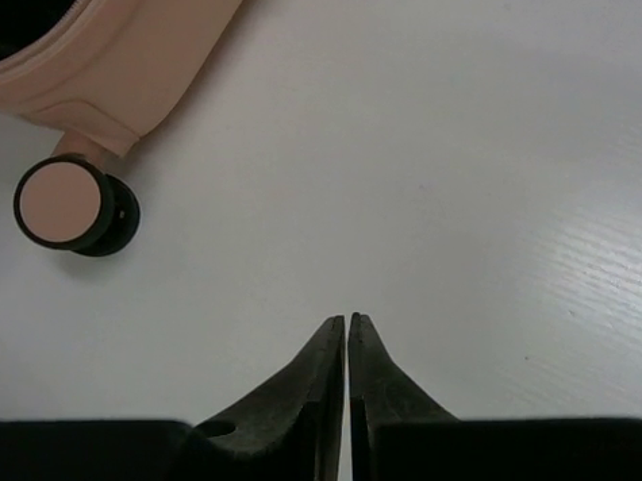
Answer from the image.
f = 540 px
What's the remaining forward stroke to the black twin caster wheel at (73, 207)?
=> about 0.135m
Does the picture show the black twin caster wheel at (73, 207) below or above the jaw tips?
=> above
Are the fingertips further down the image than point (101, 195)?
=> yes
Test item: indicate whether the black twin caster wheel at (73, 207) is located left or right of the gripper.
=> left
